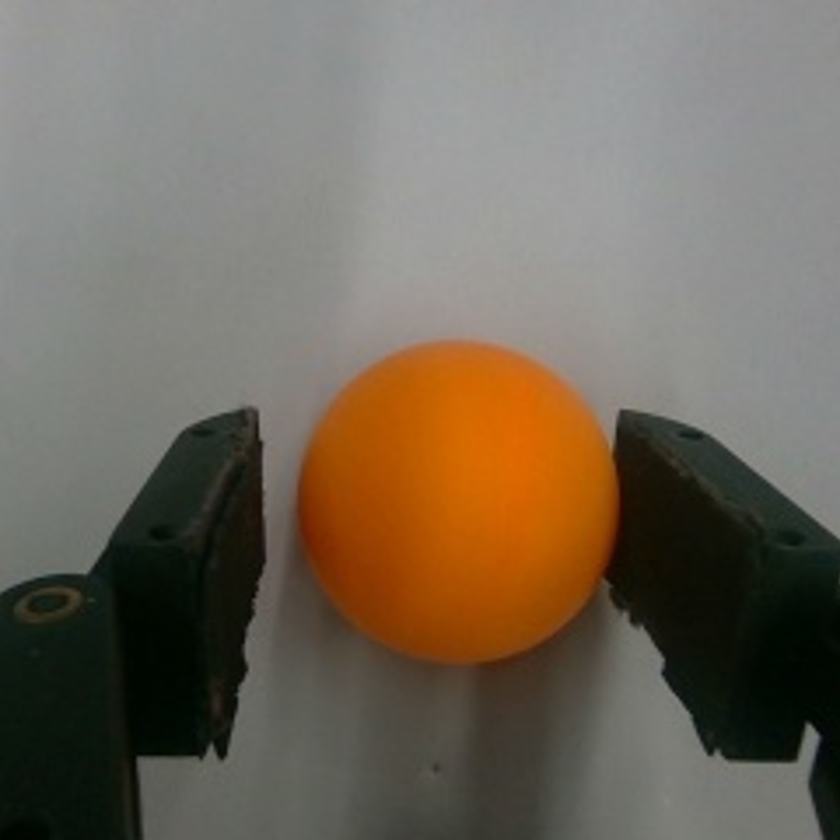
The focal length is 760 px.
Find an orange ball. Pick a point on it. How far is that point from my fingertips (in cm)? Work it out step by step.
Where the fingertips would meet: pixel (436, 470), depth ≈ 11.4 cm
Orange ball: pixel (460, 477), depth ≈ 8.7 cm
Forward = object depth - fingertip depth = 8.7 - 11.4 = -2.7 cm
Right of the fingertips ≈ 0.1 cm
Down from the fingertips ≈ -0.1 cm
Distance = √(forward² + right² + down²) = √((-2.7)² + 0.1² + (-0.1)²) = 2.7 cm
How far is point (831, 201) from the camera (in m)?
0.12
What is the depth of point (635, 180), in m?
0.13
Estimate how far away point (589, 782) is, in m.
0.12
